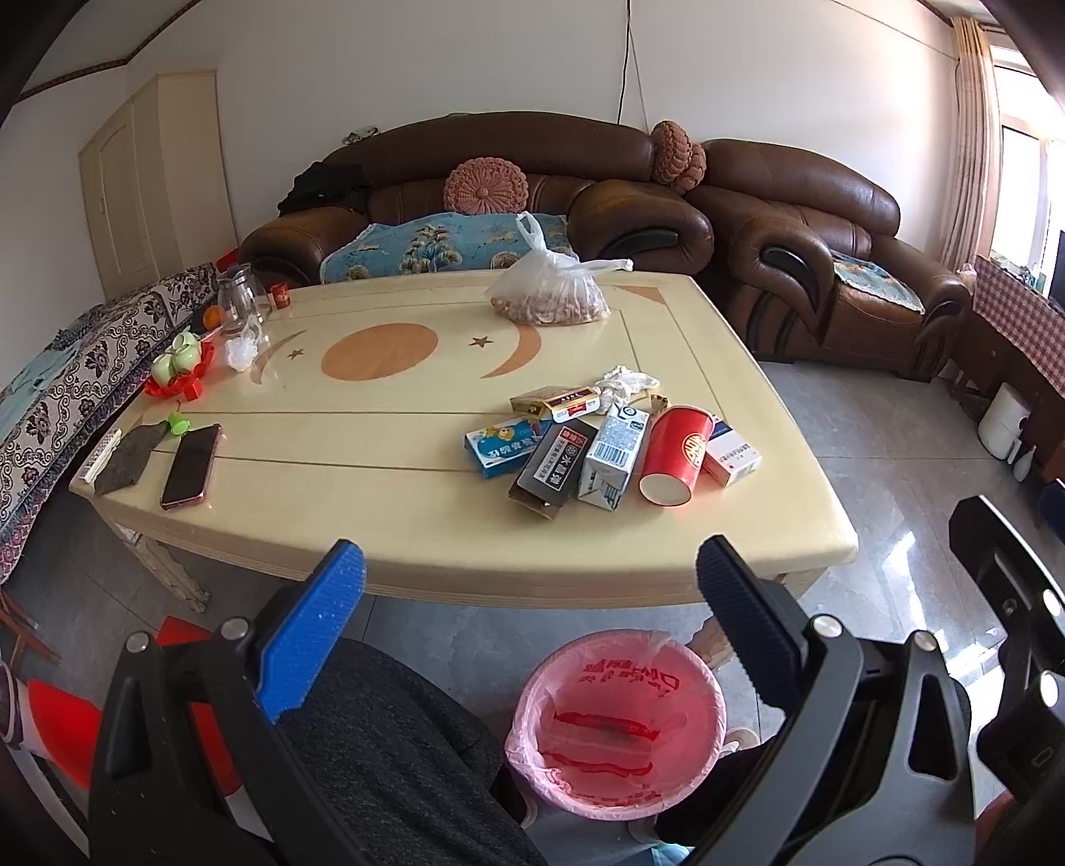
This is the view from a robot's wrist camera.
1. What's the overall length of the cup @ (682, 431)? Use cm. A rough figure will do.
10cm or so.
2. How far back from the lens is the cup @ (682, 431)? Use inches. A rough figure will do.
15in.
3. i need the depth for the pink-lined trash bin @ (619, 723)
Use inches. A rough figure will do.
Roughly 22in from the viewpoint.
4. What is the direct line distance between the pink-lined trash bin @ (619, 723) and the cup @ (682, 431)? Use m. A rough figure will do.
About 0.54m.
